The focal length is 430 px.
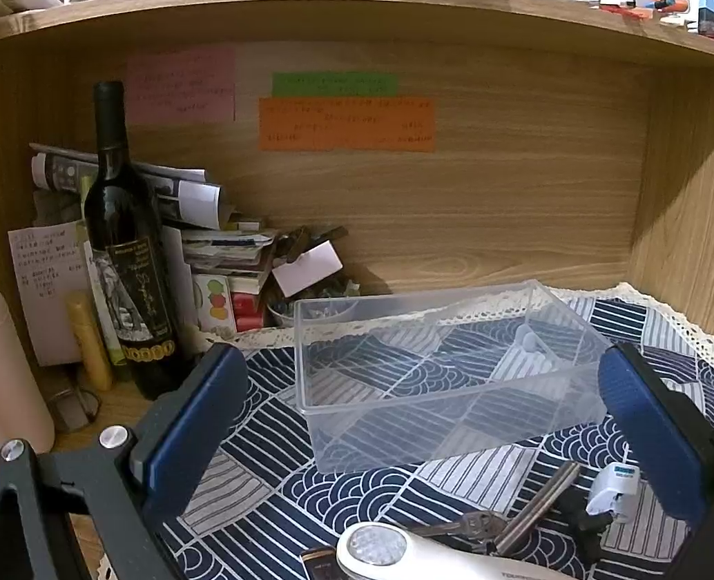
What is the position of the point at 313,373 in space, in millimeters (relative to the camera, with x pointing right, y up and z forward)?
(-43, -82, 412)

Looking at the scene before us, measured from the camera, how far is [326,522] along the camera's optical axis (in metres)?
0.259

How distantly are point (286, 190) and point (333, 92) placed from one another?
12.4 centimetres

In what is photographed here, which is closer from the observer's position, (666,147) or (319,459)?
(319,459)

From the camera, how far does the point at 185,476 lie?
0.079 m

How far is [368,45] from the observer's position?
410mm

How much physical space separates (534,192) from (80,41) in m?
0.544

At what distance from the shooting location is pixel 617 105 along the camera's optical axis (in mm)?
441

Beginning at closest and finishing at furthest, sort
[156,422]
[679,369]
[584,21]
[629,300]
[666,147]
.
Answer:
[156,422] < [584,21] < [679,369] < [666,147] < [629,300]

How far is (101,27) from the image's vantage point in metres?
0.244

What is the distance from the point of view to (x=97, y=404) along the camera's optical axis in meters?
0.357

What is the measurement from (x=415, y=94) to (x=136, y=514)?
0.470 meters

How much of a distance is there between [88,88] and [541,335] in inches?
23.70

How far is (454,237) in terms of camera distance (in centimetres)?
51.5

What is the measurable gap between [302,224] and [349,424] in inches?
11.26

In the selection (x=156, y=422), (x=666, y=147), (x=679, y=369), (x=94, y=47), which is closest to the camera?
(x=156, y=422)

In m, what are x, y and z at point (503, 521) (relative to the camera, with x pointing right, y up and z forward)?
(0.091, -0.163, 0.248)

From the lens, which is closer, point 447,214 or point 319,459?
point 319,459

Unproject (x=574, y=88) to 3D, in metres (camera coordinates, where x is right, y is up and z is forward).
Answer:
(0.268, 0.247, 0.434)

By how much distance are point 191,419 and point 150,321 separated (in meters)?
0.292

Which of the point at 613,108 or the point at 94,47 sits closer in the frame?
the point at 94,47

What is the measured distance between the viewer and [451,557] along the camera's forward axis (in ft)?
0.665

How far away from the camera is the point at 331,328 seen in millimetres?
435
